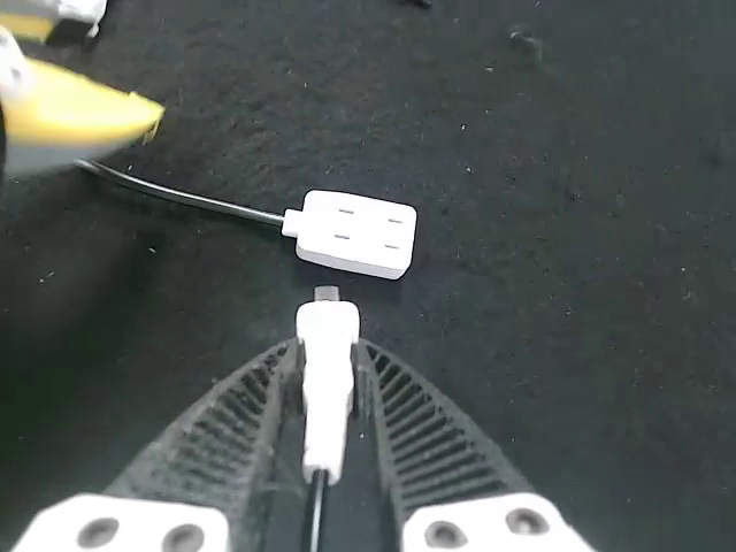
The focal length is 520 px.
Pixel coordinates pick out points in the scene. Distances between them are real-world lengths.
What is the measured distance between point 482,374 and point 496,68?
0.153m

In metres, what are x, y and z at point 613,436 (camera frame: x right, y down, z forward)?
(0.113, 0.076, 0.235)

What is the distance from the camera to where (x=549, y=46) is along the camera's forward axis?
27.4 cm

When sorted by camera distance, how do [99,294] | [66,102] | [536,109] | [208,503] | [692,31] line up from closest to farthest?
[208,503] → [66,102] → [99,294] → [536,109] → [692,31]

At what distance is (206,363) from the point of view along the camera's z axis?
0.214m

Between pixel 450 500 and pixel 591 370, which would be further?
pixel 591 370

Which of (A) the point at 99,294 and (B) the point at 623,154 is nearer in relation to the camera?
(A) the point at 99,294

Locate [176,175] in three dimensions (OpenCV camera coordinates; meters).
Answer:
(-0.080, -0.040, 0.228)

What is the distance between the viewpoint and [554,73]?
27.1cm

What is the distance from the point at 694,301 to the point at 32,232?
300 mm

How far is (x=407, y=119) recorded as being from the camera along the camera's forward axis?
9.89 inches

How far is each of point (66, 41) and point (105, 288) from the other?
0.112 m

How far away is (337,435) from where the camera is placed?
11.0 centimetres

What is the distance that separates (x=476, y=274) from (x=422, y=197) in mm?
44

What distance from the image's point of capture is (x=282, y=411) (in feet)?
0.333

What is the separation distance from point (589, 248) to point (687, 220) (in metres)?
0.058

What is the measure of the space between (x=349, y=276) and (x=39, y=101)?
13.0 centimetres

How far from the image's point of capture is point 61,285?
21.1cm

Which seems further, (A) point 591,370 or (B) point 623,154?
(B) point 623,154

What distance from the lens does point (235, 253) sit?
22.5cm

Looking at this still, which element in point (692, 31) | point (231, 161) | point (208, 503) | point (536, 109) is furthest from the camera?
point (692, 31)

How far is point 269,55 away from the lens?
246mm

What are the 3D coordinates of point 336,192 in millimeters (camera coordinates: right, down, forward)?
(-11, -32, 219)
